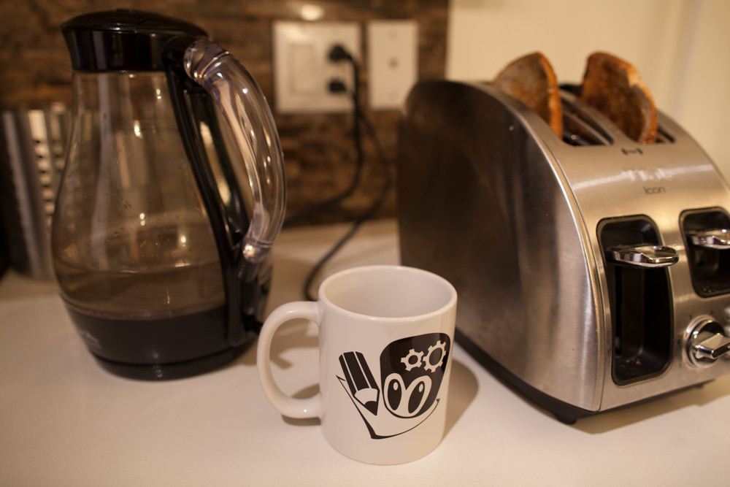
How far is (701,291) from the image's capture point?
0.39 meters

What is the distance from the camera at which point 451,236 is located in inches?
19.0

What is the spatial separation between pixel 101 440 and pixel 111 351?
77mm

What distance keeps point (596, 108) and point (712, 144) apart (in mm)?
612

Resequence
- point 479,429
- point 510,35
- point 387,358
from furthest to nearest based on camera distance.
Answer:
point 510,35, point 479,429, point 387,358

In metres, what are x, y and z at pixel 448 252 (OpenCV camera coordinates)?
(0.08, 0.01, 0.49)

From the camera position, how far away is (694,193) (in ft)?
1.34

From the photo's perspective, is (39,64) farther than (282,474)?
Yes

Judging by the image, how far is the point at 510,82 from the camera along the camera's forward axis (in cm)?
48

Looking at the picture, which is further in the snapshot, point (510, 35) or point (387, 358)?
point (510, 35)

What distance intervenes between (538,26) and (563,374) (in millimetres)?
696

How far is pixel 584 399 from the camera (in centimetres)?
36

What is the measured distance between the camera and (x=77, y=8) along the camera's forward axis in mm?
663

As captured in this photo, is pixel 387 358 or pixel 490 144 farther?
pixel 490 144

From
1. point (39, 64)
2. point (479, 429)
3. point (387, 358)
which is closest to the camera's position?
point (387, 358)

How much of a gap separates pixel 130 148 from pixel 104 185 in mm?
37

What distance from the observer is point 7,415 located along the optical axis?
403 millimetres

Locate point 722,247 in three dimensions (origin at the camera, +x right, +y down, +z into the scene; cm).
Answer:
(26, 0, 38)

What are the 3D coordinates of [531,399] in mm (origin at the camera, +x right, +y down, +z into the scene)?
(136, 128, 425)

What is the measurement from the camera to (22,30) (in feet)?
2.14

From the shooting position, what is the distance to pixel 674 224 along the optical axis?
0.39 metres

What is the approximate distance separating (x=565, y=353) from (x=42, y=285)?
2.01 feet

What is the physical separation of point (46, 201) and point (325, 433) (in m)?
0.47
